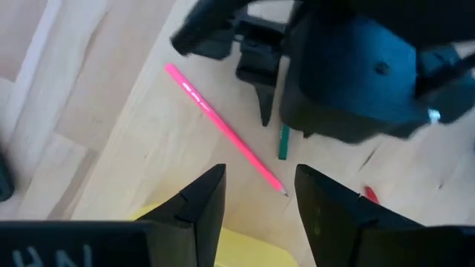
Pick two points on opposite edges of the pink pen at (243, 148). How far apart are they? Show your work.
Real span ≈ 17.4 cm
Edges: (166, 64), (287, 196)
Span in pixels = sqrt((287 - 166)^2 + (196 - 64)^2) = 179 px
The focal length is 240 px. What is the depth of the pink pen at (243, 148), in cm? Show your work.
Depth = focal length * real span / span in pixels = 240 * 17.4 / 179 = 23.3 cm
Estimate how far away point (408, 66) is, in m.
0.093
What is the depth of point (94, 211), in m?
0.234
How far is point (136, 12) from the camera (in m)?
0.210
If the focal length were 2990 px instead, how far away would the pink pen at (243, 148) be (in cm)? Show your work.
Depth = focal length * real span / span in pixels = 2990 * 17.4 / 179 = 290.6 cm
